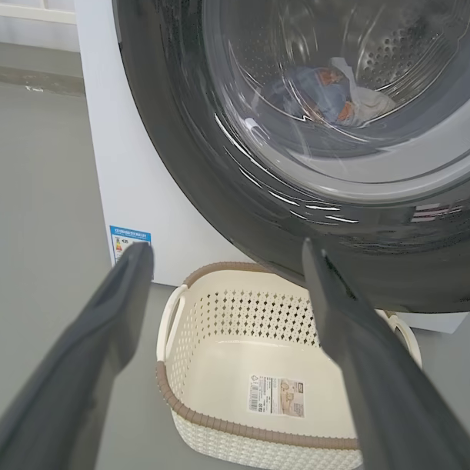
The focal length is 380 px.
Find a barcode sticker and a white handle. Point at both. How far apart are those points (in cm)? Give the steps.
Barcode sticker: pixel (275, 394), depth ≈ 51.1 cm
White handle: pixel (180, 290), depth ≈ 46.7 cm
Gap in the image plane ≈ 19.8 cm
Depth gap = 51.1 - 46.7 = 4.4 cm
Straight-line distance = √(gap in the image plane² + depth gap²) = √(19.8² + 4.4²) = 20.3 cm
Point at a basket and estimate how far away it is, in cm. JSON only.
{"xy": [245, 365], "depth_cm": 54.4}
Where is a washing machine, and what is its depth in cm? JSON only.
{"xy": [419, 90], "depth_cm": 43.4}
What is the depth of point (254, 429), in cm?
33.3
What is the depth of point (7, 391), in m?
0.477
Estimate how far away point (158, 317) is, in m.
0.594
